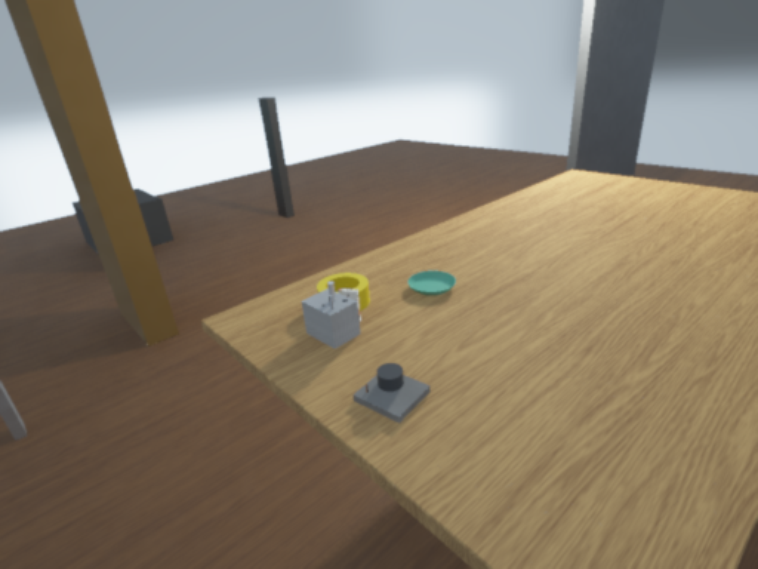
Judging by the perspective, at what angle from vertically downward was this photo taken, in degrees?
64°

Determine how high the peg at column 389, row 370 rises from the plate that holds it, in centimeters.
2.5 cm

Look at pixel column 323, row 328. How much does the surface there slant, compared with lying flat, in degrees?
90°

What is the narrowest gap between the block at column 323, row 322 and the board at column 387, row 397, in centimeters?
12.8 cm

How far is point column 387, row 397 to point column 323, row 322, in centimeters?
21.9 cm

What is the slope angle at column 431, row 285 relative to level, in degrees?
4°

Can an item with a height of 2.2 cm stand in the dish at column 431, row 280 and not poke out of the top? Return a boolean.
False

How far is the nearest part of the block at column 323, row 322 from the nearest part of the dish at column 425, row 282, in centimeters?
18.6 cm

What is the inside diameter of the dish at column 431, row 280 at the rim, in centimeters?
10.9 cm

